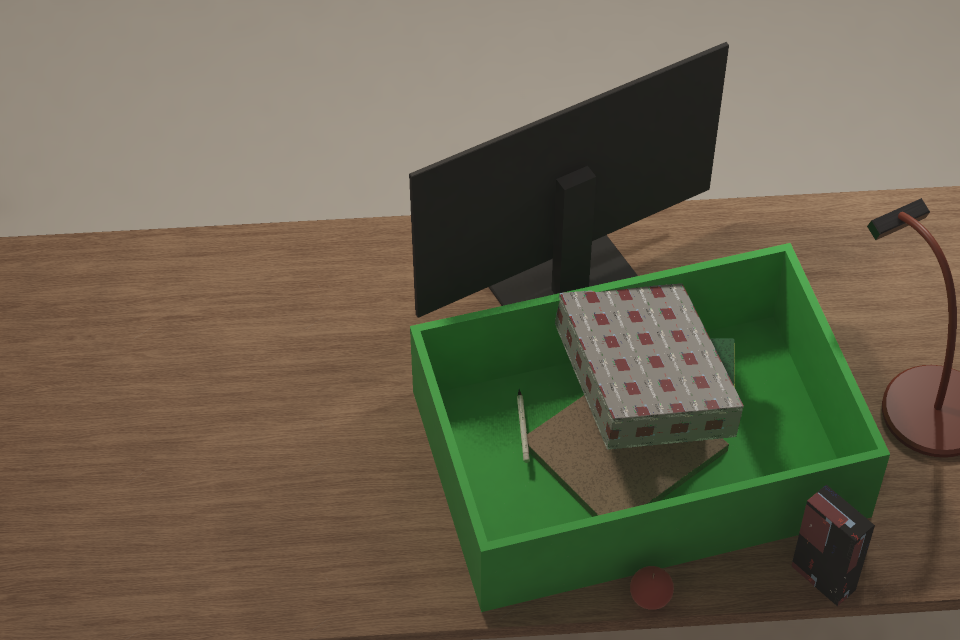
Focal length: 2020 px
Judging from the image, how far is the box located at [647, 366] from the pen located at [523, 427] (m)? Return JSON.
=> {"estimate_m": 0.25}
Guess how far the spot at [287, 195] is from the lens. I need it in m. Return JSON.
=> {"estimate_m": 4.20}
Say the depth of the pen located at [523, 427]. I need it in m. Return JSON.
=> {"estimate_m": 3.05}
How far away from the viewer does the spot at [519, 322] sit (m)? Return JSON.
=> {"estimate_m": 3.04}
